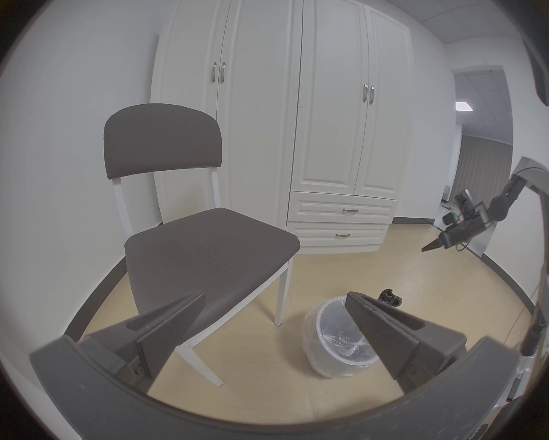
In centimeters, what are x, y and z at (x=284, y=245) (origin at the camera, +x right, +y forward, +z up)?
(2.4, 37.7, -6.2)

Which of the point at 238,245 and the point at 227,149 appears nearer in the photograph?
the point at 238,245

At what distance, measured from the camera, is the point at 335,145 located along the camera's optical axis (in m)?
0.751

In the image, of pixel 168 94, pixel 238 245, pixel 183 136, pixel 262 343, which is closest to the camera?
pixel 238 245

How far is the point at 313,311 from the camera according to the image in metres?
0.438

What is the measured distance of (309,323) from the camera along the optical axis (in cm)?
40.6

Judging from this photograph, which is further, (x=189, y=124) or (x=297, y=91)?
(x=297, y=91)

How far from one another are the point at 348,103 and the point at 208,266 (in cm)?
95.8

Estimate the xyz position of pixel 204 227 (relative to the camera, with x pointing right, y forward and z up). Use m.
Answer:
(-0.204, 0.426, -0.021)

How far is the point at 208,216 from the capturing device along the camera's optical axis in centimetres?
49.3

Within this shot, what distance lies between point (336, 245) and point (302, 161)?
625 millimetres

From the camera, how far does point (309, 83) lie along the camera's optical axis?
601 mm

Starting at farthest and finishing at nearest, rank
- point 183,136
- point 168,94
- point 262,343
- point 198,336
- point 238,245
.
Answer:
1. point 168,94
2. point 262,343
3. point 183,136
4. point 238,245
5. point 198,336

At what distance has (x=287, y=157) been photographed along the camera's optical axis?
0.764 meters

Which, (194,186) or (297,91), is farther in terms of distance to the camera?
(194,186)

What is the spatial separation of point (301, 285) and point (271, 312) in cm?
23.9

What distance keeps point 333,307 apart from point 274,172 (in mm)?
670

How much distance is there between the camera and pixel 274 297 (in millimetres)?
721

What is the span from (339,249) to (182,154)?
1.079 meters

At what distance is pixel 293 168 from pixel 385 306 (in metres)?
0.799

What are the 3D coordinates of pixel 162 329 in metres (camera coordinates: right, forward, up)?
(-0.049, 0.049, -0.048)

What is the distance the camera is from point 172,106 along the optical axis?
34.7 cm

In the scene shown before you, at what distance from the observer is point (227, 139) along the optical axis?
0.701 metres
